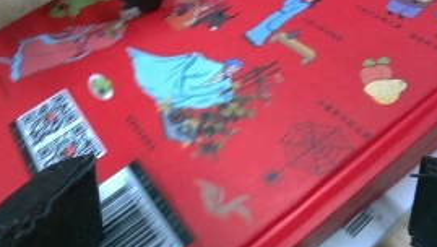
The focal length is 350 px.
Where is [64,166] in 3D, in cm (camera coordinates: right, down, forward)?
(-3.5, 1.0, 8.0)

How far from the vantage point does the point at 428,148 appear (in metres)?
0.108

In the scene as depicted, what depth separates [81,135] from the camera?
122 mm

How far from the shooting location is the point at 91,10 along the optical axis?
0.169 metres

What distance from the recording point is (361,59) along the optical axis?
11.6 cm

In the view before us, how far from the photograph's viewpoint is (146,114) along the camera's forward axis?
4.78 inches

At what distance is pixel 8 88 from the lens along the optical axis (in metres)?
0.148

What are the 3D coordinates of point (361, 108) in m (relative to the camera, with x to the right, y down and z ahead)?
(0.043, -0.005, 0.105)

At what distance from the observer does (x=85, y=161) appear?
3.25 inches

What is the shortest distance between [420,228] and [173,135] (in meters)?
0.073

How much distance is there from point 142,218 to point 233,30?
7.9 cm

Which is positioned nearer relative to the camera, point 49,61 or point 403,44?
point 403,44

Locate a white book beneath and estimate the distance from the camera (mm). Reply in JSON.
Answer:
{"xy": [384, 213], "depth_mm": 108}

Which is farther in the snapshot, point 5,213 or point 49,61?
point 49,61

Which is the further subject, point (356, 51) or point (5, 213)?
point (356, 51)

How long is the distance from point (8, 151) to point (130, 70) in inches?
2.06

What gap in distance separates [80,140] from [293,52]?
0.079m

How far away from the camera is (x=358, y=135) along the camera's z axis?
0.326ft
